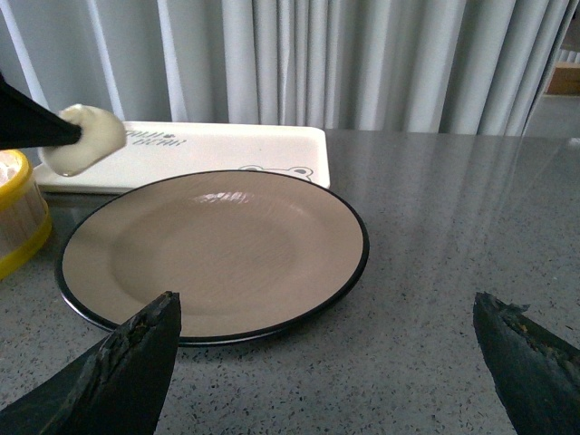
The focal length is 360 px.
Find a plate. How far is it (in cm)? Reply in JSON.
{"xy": [258, 249], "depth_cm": 30.2}
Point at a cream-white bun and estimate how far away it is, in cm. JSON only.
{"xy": [89, 115], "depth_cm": 23.2}
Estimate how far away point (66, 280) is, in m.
0.221
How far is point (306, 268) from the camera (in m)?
0.273
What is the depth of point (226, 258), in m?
0.292
